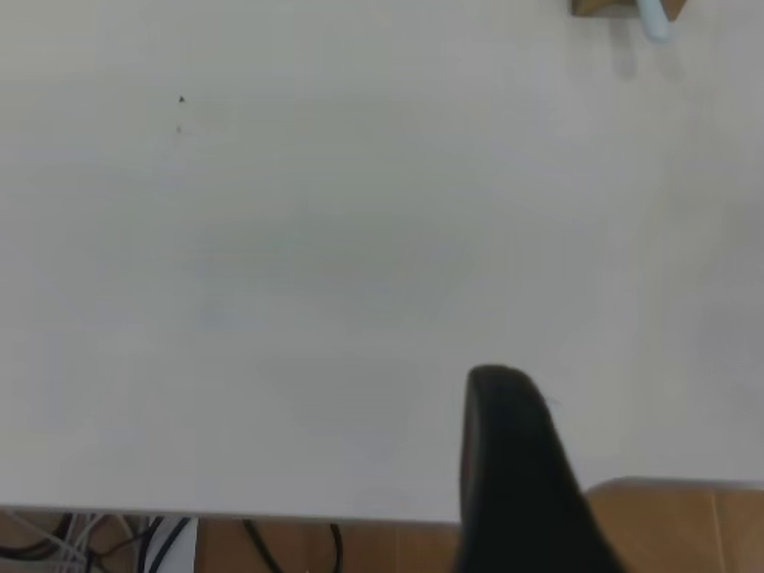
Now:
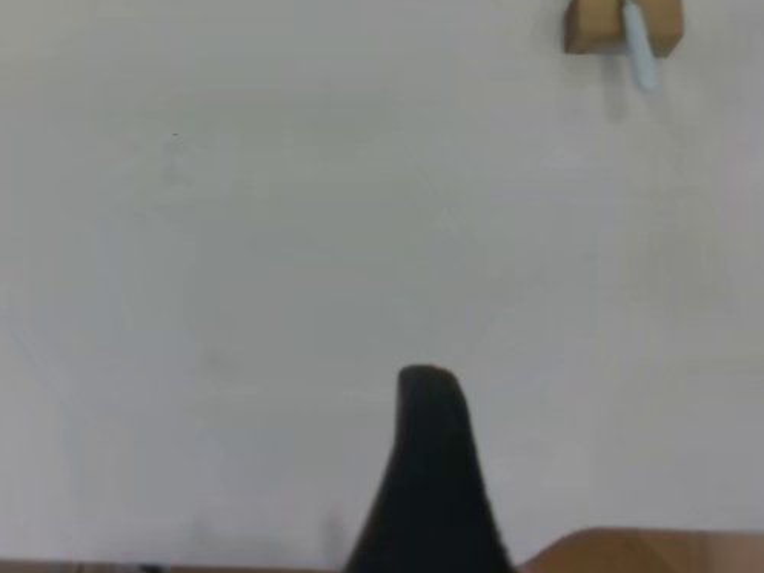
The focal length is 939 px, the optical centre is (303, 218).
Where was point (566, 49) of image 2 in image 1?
[573, 13]
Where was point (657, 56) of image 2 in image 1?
[666, 10]
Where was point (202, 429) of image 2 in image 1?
[197, 377]
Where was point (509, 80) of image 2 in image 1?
[515, 40]
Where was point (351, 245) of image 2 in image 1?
[354, 196]
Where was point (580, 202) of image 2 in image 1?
[590, 155]
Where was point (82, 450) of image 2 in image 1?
[69, 397]
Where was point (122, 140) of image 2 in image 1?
[121, 94]
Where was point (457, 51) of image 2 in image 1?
[462, 13]
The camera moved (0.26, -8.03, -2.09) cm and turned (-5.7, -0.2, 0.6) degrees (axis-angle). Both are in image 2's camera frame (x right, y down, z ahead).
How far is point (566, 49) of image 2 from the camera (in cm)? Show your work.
In image 1: (573, 13)
Lens distortion: small
Corrected for the turn = (573, 13) rotated by (5.7, 0.2, -0.6) degrees = (581, -91)
Disparity in y = -91 - 49 = -140 px
Pixels from centre = -91 - 218 = -309 px
Depth = (focal length × move down - pixels from centre × move ahead) / disparity = (939 × (-8.03) - (-309) × (-2.09)) / (-140) = (-7540.17 - 645.81) / (-140) = -8185.98 / (-140) = 58.5 cm
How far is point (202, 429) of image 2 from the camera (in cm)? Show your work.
In image 1: (197, 377)
Lens distortion: small
Corrected for the turn = (197, 377) rotated by (5.7, 0.2, -0.6) degrees = (203, 283)
Disparity in y = 283 - 429 = -146 px
Pixels from centre = 283 - 218 = 65 px
Depth = (focal length × move down - pixels from centre × move ahead) / disparity = (939 × (-8.03) - 65 × (-2.09)) / (-146) = (-7540.17 - (-135.85)) / (-146) = -7404.32 / (-146) = 50.7 cm
